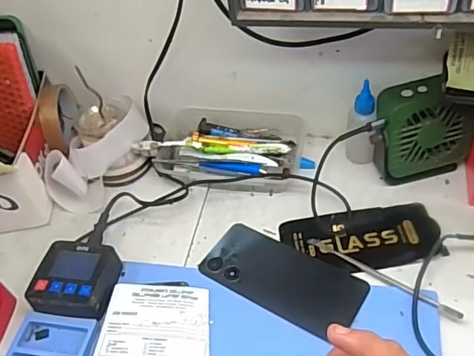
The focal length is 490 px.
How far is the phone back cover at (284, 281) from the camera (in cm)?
48.5
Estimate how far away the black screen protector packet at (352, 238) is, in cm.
51.5
